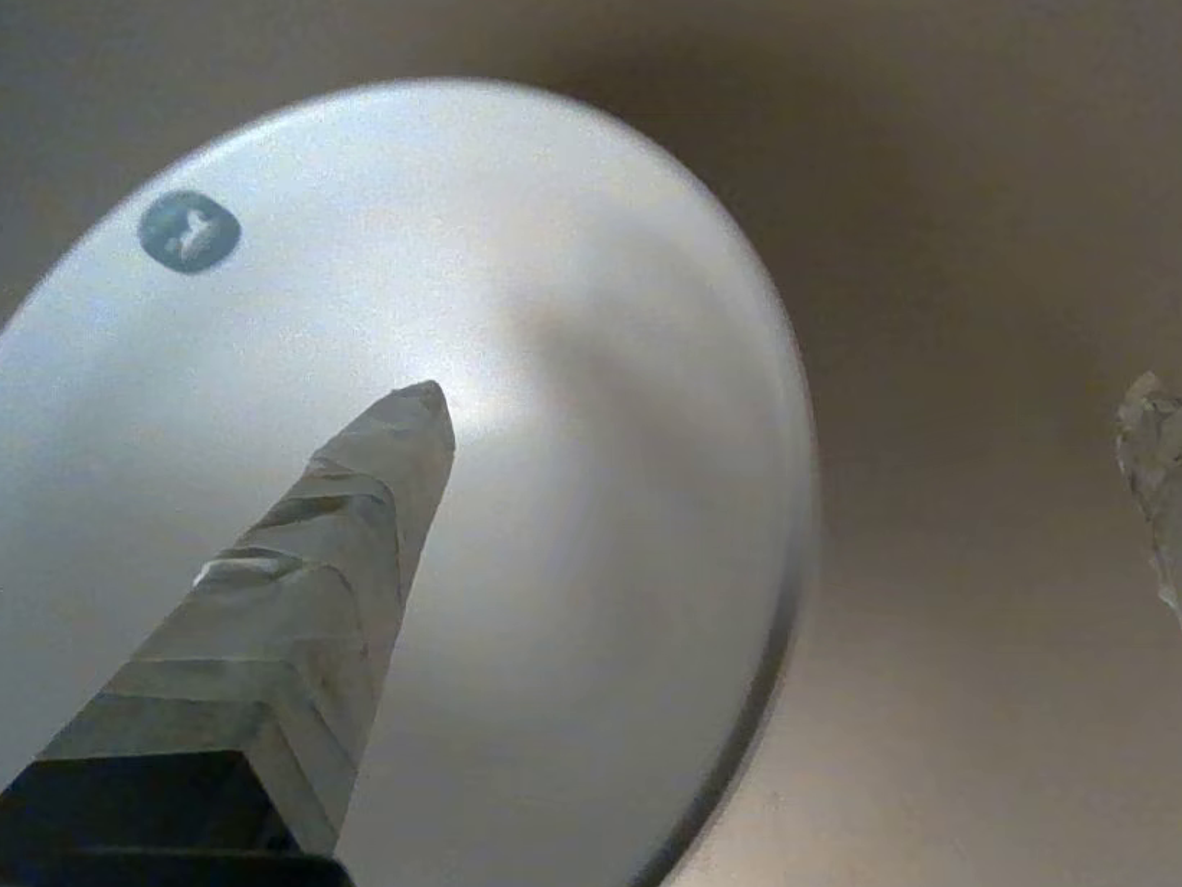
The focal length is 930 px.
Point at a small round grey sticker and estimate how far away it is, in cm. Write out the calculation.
Position in the image: (189, 228)
Opposite edges: (164, 264), (211, 201)
Size in the image = sqrt((211 - 164)^2 + (264 - 201)^2) = 79 px
True size: about 1.2 cm
Depth = focal length * true size / size in the image = 930 * 1.2 / 79 = 14.1 cm
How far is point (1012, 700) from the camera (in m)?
0.150
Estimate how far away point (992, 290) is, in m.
0.174
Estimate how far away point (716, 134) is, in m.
0.199
